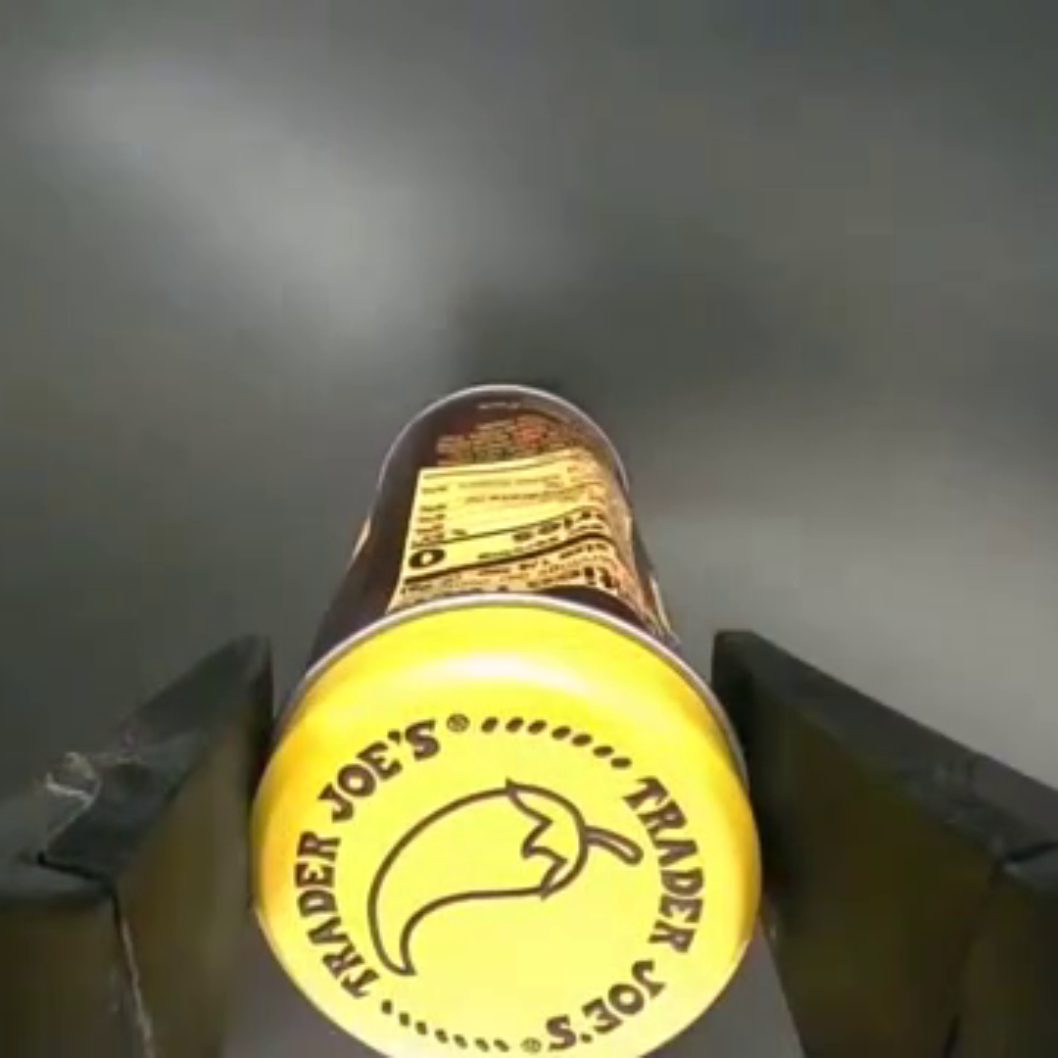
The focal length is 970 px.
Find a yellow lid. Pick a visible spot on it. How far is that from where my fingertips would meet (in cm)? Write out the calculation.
Where the fingertips would meet: at (513, 690), depth ≈ 10.9 cm
Yellow lid: at (504, 833), depth ≈ 8.5 cm
Forward = object depth - fingertip depth = 8.5 - 10.9 = -2.4 cm
Right of the fingertips ≈ -0.3 cm
Down from the fingertips ≈ 0.9 cm
Distance = √(forward² + right² + down²) = √((-2.4)² + (-0.3)² + 0.9²) = 2.6 cm
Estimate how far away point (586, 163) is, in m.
0.230
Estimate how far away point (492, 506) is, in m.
0.115
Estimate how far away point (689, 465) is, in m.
0.244
